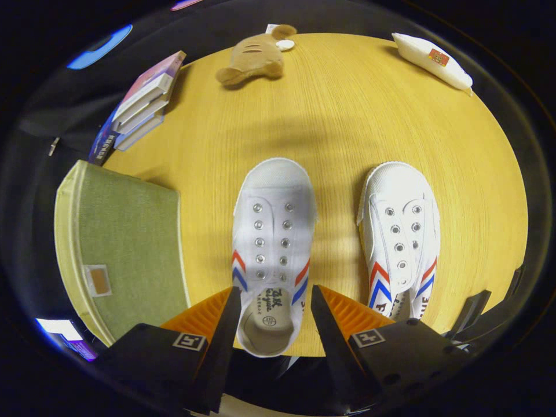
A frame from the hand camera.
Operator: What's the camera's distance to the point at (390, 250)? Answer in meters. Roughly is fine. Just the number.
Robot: 0.14
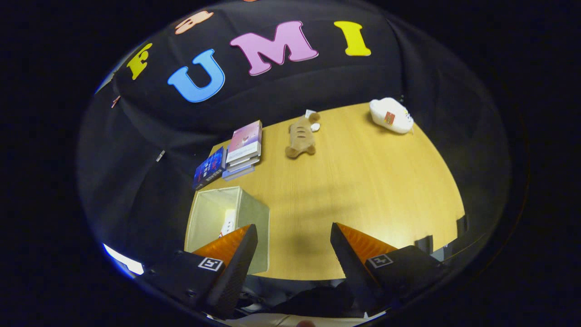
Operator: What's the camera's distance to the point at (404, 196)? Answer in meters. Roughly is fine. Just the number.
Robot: 0.27
